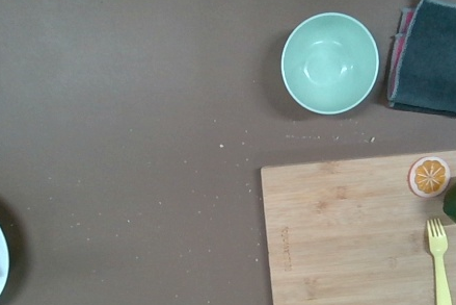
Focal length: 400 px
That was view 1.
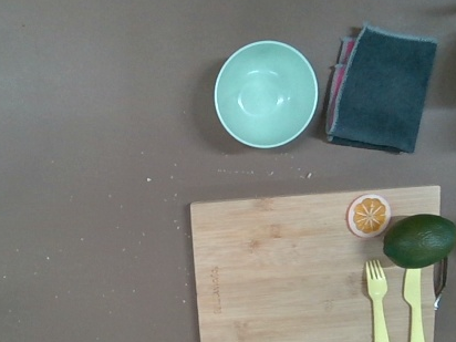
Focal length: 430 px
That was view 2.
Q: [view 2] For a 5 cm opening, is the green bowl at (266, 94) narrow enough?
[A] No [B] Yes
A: [A] No
